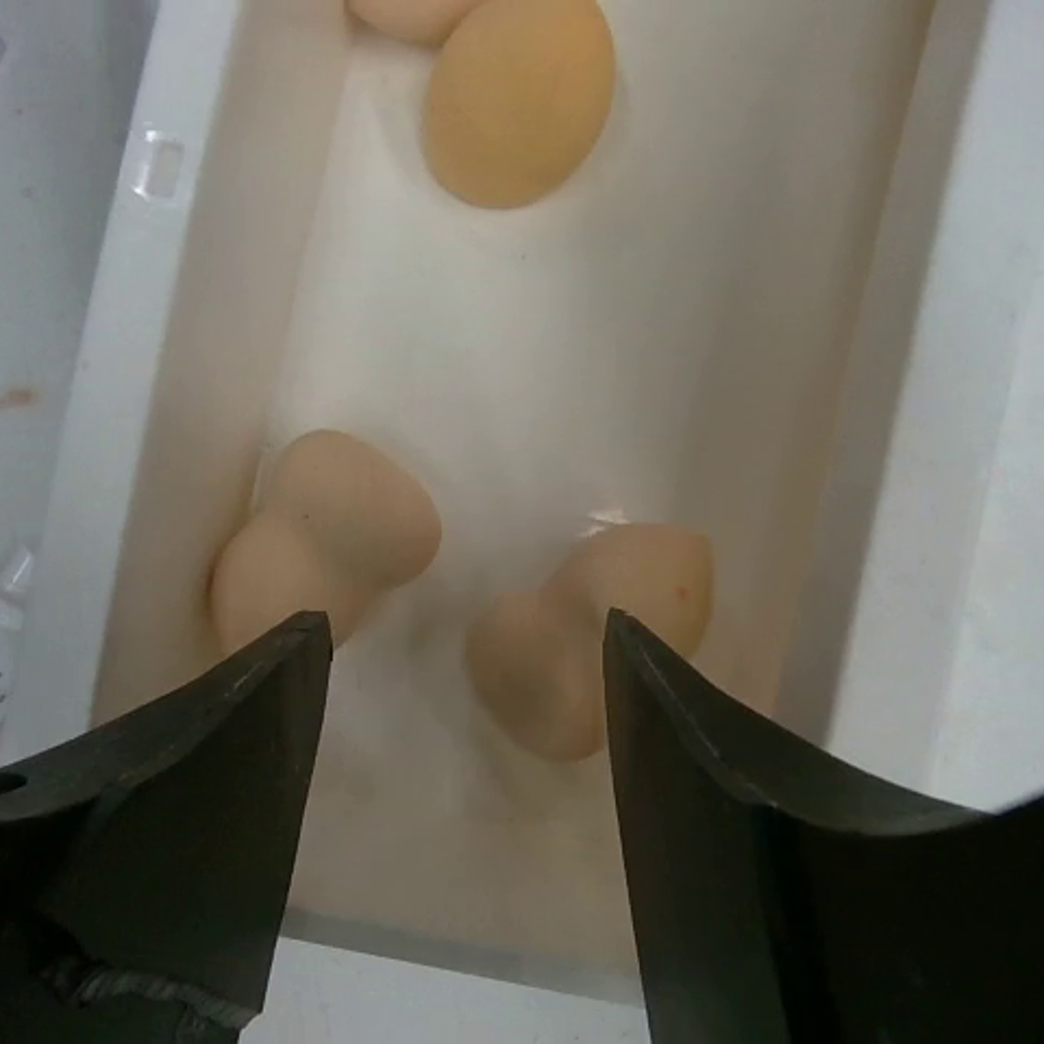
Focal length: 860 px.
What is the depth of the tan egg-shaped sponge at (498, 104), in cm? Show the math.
True span ~ 4.0 cm
Endpoints: (427, 104), (610, 104)
Apparent span = 610 - 427 = 183 px
Distance = focal length * true span / apparent span = 860 * 4.0 / 183 = 18.8 cm
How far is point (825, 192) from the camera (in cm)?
20.8
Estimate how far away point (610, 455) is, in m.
0.21
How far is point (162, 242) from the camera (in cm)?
14.1
